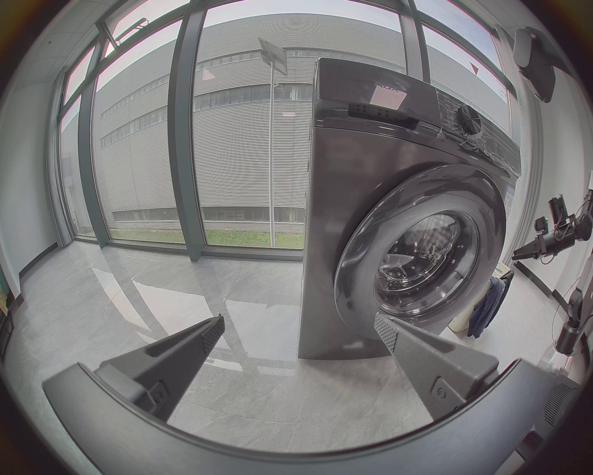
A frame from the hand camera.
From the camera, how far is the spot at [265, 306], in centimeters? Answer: 77.3
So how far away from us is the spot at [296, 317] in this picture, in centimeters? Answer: 71.4
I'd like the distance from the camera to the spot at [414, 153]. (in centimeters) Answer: 21.1
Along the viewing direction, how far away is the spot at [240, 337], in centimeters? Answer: 60.2
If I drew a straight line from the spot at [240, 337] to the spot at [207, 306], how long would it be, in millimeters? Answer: 266
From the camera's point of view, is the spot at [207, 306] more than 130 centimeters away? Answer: No
